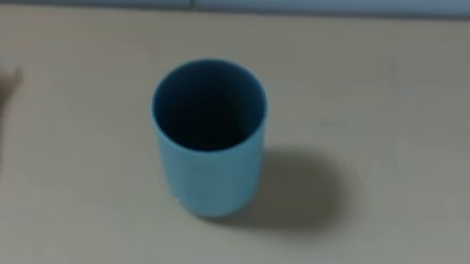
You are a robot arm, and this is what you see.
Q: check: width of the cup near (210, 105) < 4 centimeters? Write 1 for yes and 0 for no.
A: 0
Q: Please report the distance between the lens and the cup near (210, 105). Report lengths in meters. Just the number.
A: 0.508
